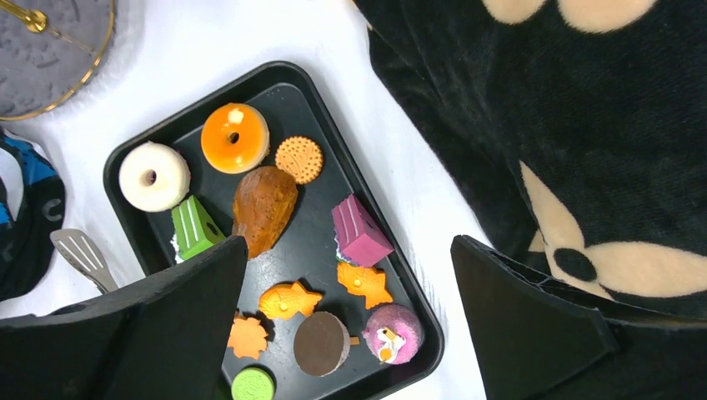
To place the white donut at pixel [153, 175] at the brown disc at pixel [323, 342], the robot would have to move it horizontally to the right in the image.
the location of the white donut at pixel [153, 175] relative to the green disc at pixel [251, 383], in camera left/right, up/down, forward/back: 104 millimetres left, 214 millimetres up and 8 millimetres forward
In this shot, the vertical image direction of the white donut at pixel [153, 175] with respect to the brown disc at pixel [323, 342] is up.
